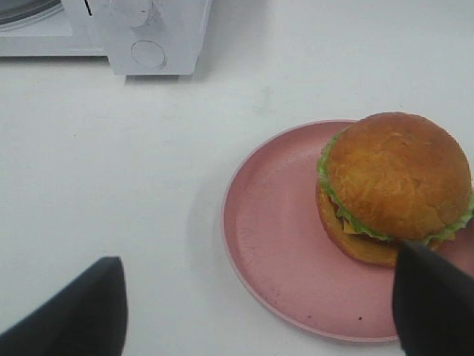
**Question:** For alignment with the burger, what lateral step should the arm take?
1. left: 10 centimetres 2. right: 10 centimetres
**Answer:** 2

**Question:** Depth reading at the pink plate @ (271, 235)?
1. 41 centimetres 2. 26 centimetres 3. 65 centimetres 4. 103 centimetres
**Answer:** 1

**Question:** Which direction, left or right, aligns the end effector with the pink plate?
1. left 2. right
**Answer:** 2

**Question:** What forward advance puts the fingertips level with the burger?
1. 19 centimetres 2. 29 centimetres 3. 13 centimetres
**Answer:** 1

